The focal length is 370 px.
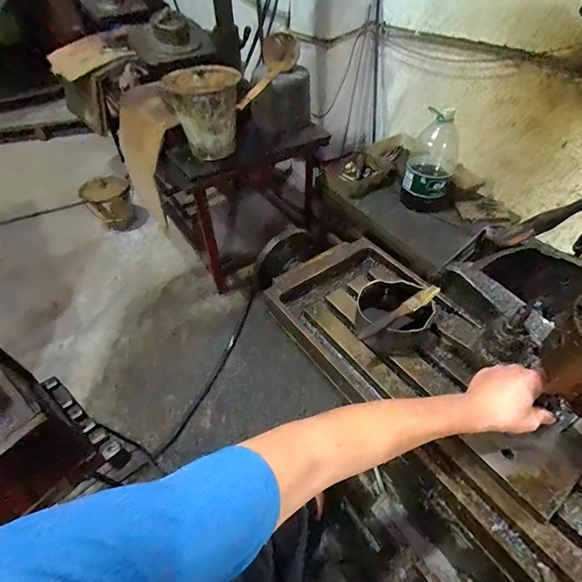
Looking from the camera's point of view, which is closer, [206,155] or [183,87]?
[183,87]

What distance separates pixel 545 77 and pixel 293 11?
1.472m

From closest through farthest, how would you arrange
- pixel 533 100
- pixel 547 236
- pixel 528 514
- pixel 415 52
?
1. pixel 528 514
2. pixel 533 100
3. pixel 547 236
4. pixel 415 52

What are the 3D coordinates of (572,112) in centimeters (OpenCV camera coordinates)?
(96.6, -61.3, 127.2)

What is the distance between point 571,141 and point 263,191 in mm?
1278

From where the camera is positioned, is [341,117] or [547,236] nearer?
[547,236]

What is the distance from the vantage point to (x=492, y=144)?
157.1cm

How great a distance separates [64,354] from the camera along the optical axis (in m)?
1.624

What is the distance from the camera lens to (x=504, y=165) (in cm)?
160.8

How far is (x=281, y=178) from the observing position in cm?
188.2

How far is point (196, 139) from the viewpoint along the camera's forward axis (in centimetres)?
131.6

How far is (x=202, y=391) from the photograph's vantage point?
146.0 centimetres

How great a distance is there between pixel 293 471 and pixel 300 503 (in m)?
0.033

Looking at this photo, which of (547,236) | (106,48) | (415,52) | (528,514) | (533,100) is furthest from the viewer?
(106,48)

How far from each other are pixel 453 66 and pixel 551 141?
507 mm

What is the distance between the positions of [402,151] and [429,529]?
1.554 m

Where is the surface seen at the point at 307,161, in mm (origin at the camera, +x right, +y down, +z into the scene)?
(77, -596, 1702)

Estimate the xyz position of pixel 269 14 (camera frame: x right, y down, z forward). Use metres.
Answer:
(-0.122, -1.539, 2.062)

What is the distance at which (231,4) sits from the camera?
4.946 ft

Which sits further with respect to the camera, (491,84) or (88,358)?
(88,358)

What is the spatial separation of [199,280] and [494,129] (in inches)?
59.16

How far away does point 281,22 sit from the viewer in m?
2.142

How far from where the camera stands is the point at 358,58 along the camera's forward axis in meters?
1.833
